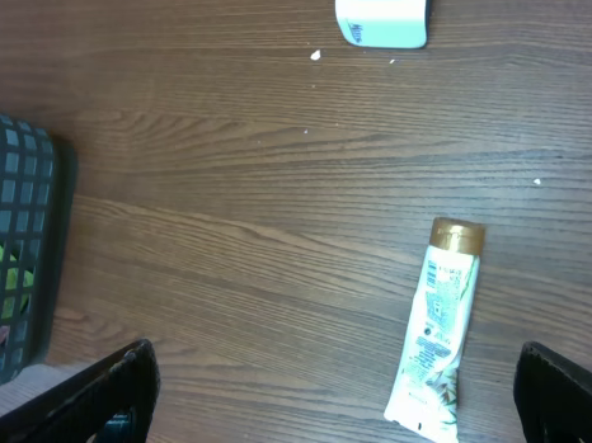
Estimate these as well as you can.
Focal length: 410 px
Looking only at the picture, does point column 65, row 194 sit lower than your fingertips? No.
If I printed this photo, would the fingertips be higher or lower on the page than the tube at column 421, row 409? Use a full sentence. The fingertips are higher in the photo.
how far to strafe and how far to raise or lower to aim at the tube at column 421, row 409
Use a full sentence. For the TCP to aim directly at the tube at column 421, row 409, the required in-plane correction is 0.080 m to the right and 0.257 m down.
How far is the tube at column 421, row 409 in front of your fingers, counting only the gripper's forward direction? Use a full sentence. The fingertips would draw level with the tube at column 421, row 409 after a forward move of 0.202 m.
